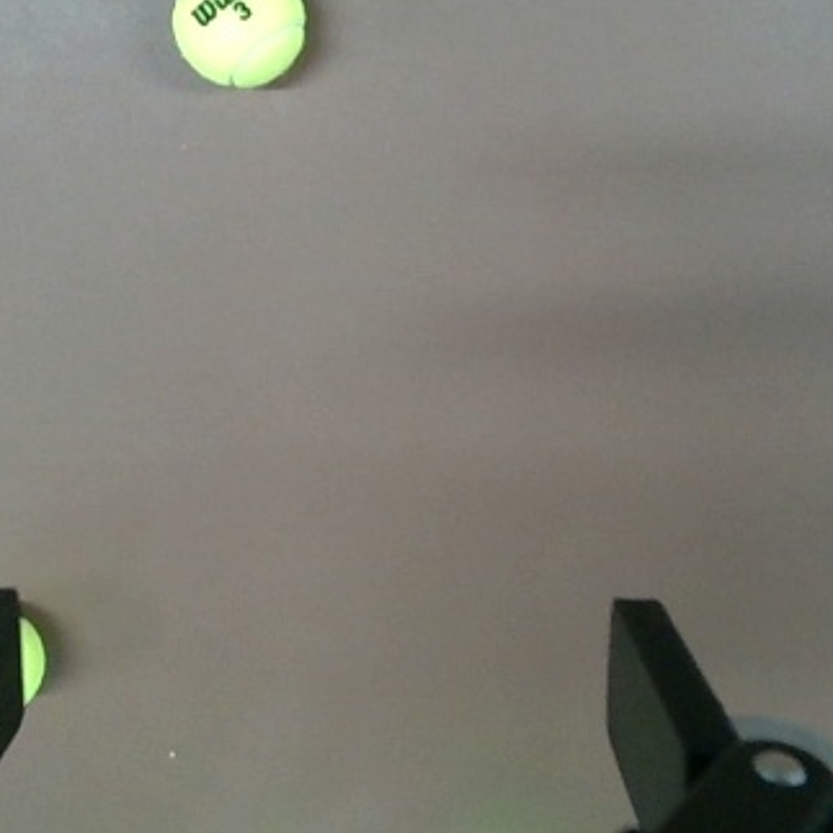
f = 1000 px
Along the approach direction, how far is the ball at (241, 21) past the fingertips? 34.7 centimetres.
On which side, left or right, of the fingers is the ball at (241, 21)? Left.
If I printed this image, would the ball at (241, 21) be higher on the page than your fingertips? Yes.
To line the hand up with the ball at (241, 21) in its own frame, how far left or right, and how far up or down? 5.9 centimetres to the left, 15.9 centimetres up.
